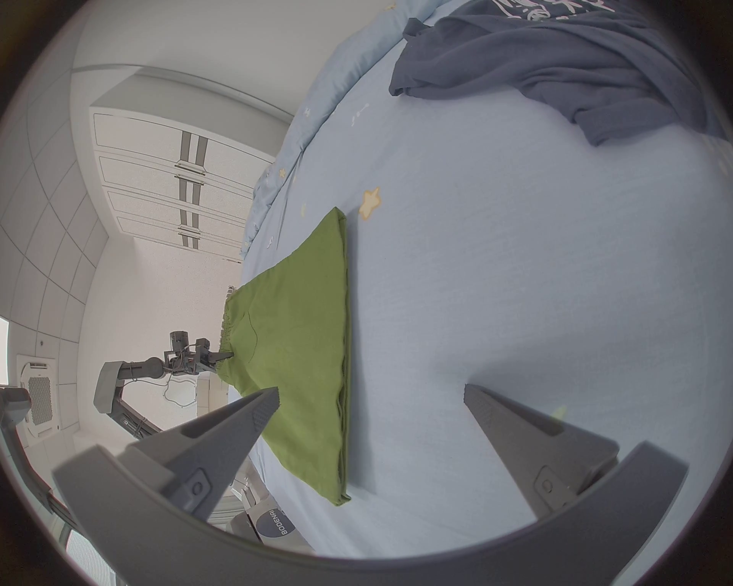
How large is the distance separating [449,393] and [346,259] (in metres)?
0.144

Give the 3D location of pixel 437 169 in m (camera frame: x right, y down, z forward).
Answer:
(0.054, -0.093, 0.128)

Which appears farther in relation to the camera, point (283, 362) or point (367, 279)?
point (283, 362)

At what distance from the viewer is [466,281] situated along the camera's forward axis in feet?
0.328

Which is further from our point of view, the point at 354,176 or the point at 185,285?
the point at 185,285

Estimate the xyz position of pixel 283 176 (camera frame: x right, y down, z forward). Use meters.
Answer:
(-0.302, -0.429, 0.631)

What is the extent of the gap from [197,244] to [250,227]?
1450 mm

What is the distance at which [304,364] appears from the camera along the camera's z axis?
0.192m

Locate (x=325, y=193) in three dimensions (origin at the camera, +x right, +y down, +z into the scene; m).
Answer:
(-0.062, -0.155, 0.284)

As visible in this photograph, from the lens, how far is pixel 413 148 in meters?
0.153

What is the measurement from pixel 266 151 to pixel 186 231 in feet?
4.197

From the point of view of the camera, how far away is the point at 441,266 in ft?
0.373

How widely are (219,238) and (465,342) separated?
90.82 inches

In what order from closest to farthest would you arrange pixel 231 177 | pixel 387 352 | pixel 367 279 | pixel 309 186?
1. pixel 387 352
2. pixel 367 279
3. pixel 309 186
4. pixel 231 177

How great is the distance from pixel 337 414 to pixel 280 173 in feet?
2.576

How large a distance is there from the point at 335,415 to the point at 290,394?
82mm

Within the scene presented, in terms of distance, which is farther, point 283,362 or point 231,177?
point 231,177

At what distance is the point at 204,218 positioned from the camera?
1.407m

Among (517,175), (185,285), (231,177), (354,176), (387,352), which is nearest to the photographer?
(517,175)

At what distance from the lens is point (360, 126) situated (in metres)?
0.252

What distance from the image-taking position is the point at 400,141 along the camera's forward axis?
168 mm

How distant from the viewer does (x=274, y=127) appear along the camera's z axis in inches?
43.10

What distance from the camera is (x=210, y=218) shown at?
1.425 meters
